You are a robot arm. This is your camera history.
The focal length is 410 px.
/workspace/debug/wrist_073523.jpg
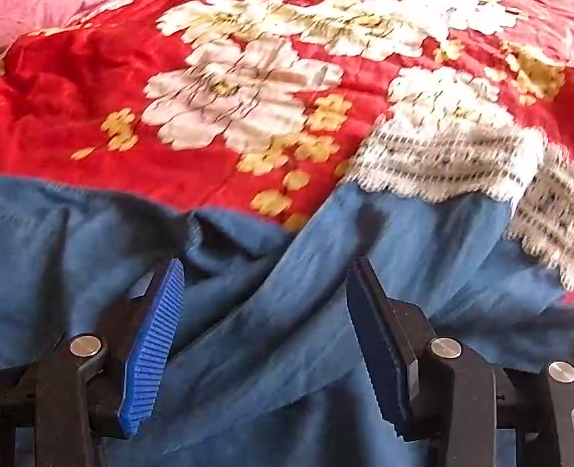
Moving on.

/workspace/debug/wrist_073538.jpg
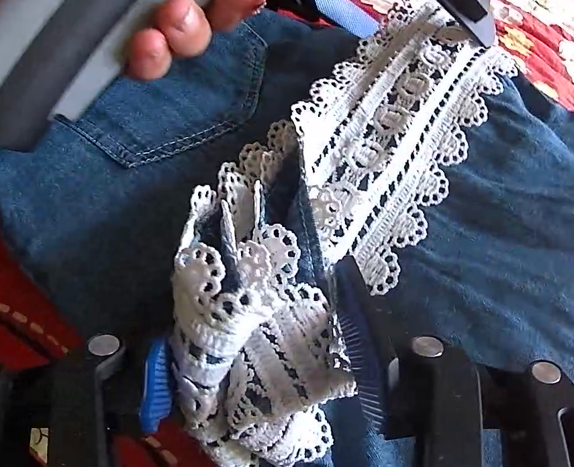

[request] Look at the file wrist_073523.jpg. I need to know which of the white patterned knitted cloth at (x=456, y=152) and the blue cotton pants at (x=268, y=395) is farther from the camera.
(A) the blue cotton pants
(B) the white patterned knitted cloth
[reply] (B) the white patterned knitted cloth
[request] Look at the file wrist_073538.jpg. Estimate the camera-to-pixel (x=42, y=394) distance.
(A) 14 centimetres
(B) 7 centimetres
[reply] (B) 7 centimetres
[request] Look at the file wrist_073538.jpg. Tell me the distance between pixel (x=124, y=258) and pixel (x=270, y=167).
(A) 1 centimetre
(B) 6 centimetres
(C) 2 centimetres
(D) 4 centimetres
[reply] (B) 6 centimetres
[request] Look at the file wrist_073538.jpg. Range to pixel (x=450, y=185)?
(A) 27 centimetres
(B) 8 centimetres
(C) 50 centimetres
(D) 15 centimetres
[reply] (D) 15 centimetres
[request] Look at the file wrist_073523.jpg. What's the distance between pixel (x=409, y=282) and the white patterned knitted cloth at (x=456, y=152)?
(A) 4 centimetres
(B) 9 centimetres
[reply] (B) 9 centimetres
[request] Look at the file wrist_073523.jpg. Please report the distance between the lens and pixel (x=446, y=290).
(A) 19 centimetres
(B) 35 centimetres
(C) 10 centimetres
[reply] (A) 19 centimetres
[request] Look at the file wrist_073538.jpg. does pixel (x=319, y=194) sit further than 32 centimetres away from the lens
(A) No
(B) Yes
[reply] (A) No
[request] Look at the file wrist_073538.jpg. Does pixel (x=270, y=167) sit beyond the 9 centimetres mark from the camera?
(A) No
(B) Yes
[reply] (B) Yes
